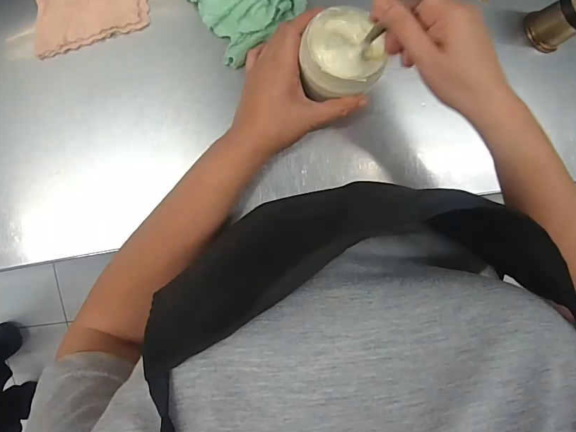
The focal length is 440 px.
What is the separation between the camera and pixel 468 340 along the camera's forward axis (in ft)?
0.55

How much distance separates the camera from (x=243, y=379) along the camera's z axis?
160mm

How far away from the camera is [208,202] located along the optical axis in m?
0.34

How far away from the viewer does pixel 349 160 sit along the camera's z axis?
1.364 ft

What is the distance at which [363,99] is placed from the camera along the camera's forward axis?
36.7cm

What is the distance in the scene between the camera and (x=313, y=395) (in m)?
0.16

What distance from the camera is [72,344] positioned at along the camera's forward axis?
0.28 metres

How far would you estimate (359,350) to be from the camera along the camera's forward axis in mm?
170
